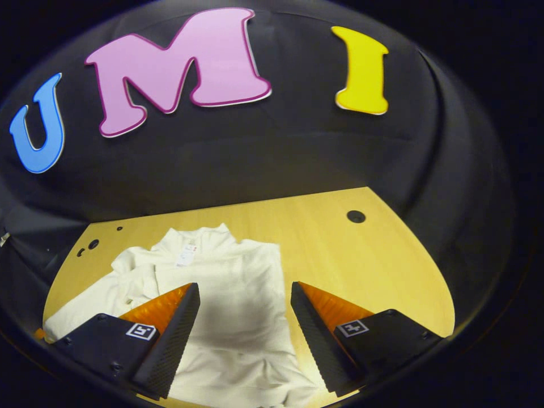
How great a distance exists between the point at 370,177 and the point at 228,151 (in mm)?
469

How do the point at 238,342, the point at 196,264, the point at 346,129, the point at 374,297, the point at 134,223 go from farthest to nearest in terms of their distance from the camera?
the point at 134,223 → the point at 346,129 → the point at 196,264 → the point at 374,297 → the point at 238,342

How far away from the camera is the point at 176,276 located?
1.018ft

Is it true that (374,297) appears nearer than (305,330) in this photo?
No

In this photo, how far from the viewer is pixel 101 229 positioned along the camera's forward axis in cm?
44.7

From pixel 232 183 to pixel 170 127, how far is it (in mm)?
230

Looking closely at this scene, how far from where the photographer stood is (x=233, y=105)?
311 mm

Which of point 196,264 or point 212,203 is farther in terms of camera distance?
point 212,203

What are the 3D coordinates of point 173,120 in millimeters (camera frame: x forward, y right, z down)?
(300, -193, -199)

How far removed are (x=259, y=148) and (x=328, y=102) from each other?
21.0cm

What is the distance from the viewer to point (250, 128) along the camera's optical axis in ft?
1.192

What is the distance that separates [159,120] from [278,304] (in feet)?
1.500

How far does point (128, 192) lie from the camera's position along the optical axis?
40.3cm

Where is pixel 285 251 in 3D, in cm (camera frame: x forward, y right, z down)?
(38.7, 3.3, 11.8)

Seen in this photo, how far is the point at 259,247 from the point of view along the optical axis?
36.5 centimetres

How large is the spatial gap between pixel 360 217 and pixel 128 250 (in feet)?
2.074

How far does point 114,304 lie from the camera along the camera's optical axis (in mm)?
213

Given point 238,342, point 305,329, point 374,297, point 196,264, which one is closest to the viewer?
point 305,329

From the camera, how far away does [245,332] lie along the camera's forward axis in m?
0.217

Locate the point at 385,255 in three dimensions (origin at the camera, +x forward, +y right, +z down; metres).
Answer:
(0.349, 0.268, 0.128)

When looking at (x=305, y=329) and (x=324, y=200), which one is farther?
(x=324, y=200)

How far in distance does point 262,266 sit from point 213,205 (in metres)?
0.283

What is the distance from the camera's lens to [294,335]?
0.221 metres
